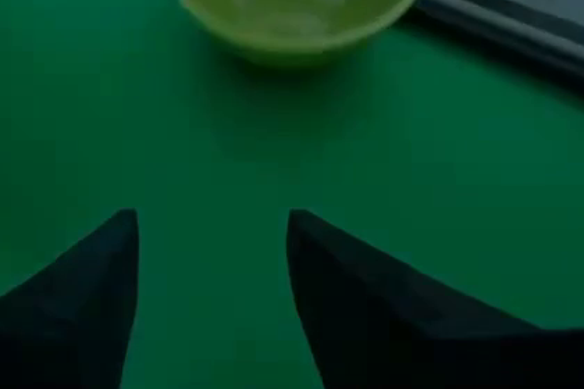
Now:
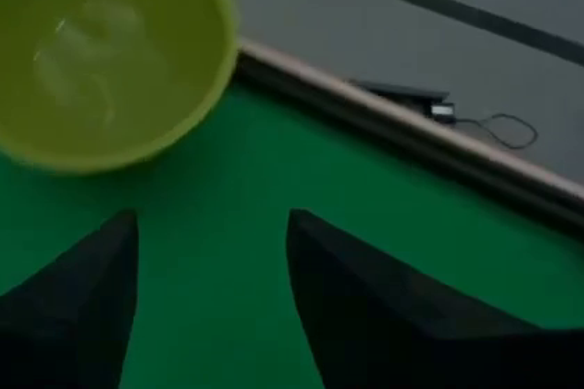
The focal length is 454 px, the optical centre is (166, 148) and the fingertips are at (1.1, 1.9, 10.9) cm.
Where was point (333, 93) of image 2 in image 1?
[515, 33]
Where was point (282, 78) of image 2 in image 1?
[465, 19]
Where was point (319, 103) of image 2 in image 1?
[502, 40]
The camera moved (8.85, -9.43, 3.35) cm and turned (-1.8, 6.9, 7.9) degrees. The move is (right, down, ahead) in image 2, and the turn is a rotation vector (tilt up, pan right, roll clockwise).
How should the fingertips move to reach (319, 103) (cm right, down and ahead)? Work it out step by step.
Match in image 1: (502, 40)
Lens distortion: small
Corrected for the turn = (502, 40) rotated by (1.8, -6.9, -7.9) degrees = (409, -5)
Disparity in y = -5 − 103 = -108 px
Pixels from centre = -5 − 148 = -153 px
Depth = (focal length × move down − pixels from centre × move ahead) / disparity = (454 × (-9.43) − (-153) × 3.35) / (-108) = (-4281.22 − (-512.55)) / (-108) = -3768.67 / (-108) = 34.9 cm
Right of the camera = (x − centre x) × depth / focal length = (319 − 166) × 34.9 / 454 = 11.8 cm
Down from the camera = (y − centre y) × depth / focal length = (103 − 148) × 34.9 / 454 = -3.5 cm
From the fingertips = (right, down, depth) − fingertips = (11.8, -3.5, 34.9) − (1.1, 1.9, 10.9) = (10.7, -5.4, 24.0) cm
Between the fingers? no
